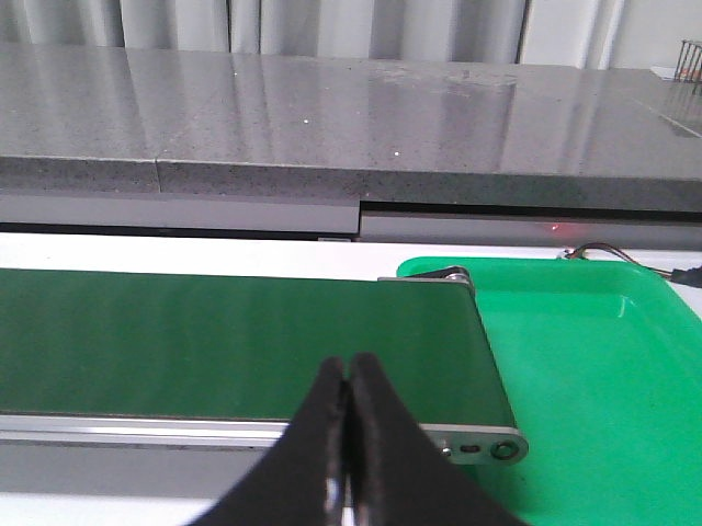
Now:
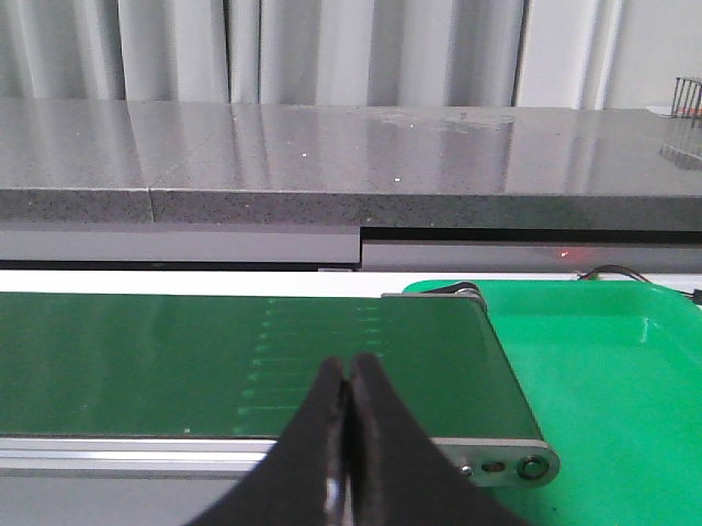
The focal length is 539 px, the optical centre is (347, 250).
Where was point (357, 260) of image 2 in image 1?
[355, 230]
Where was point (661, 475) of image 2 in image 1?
[621, 450]
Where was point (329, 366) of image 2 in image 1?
on the gripper
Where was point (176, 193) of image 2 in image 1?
[181, 164]
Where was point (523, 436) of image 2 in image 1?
[498, 423]
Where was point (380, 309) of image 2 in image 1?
[376, 294]
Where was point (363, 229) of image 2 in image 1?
[362, 203]
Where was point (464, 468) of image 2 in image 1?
[445, 450]
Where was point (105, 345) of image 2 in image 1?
[125, 326]
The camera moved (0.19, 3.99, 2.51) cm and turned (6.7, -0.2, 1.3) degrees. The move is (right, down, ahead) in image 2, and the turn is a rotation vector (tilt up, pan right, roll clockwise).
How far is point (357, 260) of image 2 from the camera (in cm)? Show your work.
Match in image 1: (355, 230)
Lens distortion: small
Corrected for the turn = (355, 230) rotated by (-6.7, 0.2, -1.3) degrees = (357, 293)
Parallax in y = 293 − 260 = 33 px
Pixels from centre = 293 − 250 = 43 px
Depth = (focal length × move down − pixels from centre × move ahead) ÷ parallax = (539 × 3.99 − 43 × 2.51) ÷ 33 = (2150.61 − 107.93) ÷ 33 = 2042.68 ÷ 33 = 61.9 cm
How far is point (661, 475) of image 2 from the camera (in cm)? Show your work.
Match in image 1: (621, 450)
Lens distortion: small
Corrected for the turn = (621, 450) rotated by (-6.7, 0.2, -1.3) degrees = (643, 519)
Parallax in y = 519 − 475 = 44 px
Pixels from centre = 519 − 250 = 269 px
Depth = (focal length × move down − pixels from centre × move ahead) ÷ parallax = (539 × 3.99 − 269 × 2.51) ÷ 44 = (2150.61 − 675.19) ÷ 44 = 1475.42 ÷ 44 = 33.5 cm
